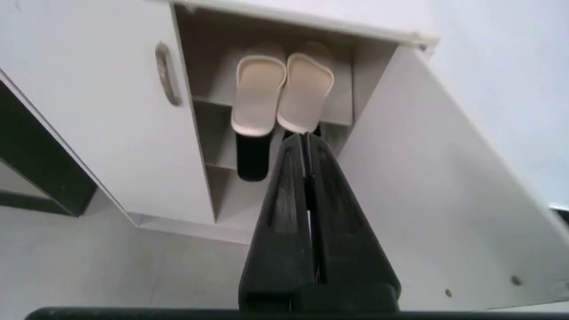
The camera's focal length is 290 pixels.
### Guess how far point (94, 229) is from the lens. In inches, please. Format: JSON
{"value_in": 41.7}

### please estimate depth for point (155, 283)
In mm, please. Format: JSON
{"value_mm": 973}

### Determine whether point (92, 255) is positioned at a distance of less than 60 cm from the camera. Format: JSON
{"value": false}

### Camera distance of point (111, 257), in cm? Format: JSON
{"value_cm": 101.5}

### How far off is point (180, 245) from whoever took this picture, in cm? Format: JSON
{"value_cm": 103.2}

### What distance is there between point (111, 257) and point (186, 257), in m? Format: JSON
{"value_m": 0.264}

